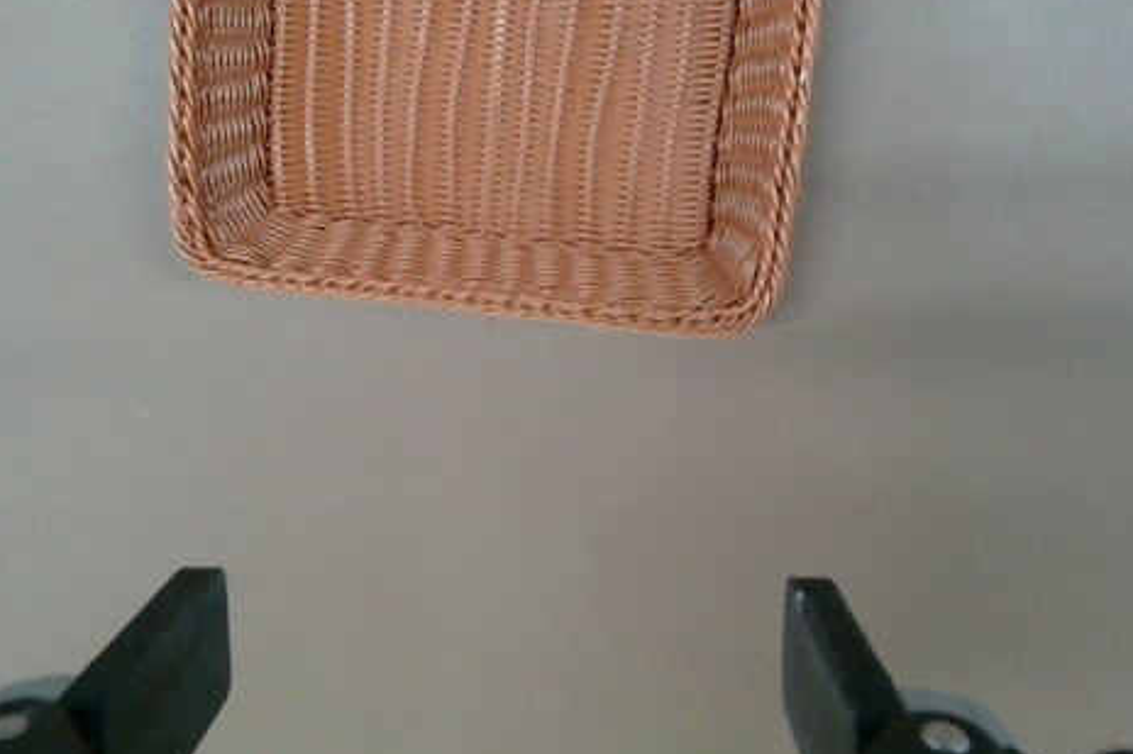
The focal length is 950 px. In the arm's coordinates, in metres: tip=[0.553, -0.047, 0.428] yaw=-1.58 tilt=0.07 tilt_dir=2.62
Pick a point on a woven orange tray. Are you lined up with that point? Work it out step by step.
Woven orange tray: pixel (487, 79)
Going straight down, the gripper lands at: (573, 275)
Offset right in the picture ≈ -0.050 m
Offset up in the picture ≈ 0.117 m
Picture right, in the arm's axes = (cos(yaw), sin(yaw)) = (cos(-1.58), sin(-1.58)) = (-0.009, -1.000)
Picture up, in the arm's axes = (-sin(yaw), cos(yaw)) = (1.000, -0.009)
Move = offset right × picture right + offset up × picture up = -0.050 × (-0.009, -1.000) + 0.117 × (1.000, -0.009) = (0.117, 0.049) m
New position = tip + move = (0.553, -0.047) + (0.117, 0.049) = (0.670, 0.002) m
Distance to move = √(0.117² + 0.049²) = 0.127 m
Lined up (within 0.02 m)? 0.127 ≥ 0.02, so no
